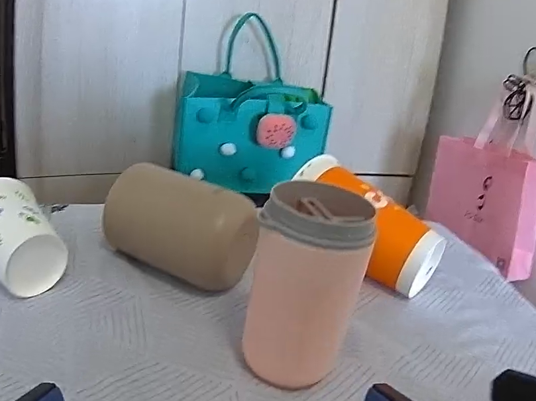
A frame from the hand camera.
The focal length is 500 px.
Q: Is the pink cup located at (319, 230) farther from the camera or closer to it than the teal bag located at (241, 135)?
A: closer
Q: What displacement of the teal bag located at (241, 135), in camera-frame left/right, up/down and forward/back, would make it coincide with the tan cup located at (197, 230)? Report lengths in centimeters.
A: 6.7 to the left; 22.8 down; 55.1 back
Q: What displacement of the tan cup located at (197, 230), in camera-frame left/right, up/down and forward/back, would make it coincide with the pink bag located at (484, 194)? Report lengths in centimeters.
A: 60.9 to the right; 14.4 up; 61.1 forward
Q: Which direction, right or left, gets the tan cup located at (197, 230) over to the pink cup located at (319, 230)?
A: right
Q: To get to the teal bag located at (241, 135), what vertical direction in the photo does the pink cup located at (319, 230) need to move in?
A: up
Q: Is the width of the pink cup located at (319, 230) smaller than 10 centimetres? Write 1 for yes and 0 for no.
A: 1
